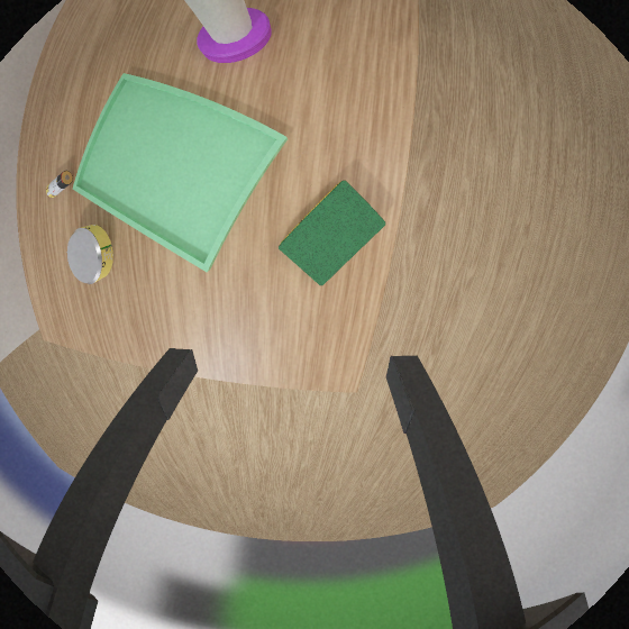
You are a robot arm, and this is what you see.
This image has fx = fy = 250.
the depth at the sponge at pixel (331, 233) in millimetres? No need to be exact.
Maybe 257 millimetres.
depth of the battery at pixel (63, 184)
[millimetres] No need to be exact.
Around 200 millimetres.
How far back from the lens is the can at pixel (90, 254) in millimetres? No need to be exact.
Estimated at 240 millimetres.
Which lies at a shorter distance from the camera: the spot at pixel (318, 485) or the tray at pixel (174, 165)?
It's the tray at pixel (174, 165).
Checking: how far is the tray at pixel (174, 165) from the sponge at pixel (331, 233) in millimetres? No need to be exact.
Somewhere around 210 millimetres.
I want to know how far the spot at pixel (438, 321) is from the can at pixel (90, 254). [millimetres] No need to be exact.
It's about 1249 millimetres.
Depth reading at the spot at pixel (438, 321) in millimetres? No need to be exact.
The spot at pixel (438, 321) sits about 1098 millimetres away.
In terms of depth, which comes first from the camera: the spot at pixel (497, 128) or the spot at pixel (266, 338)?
The spot at pixel (266, 338) is closest.
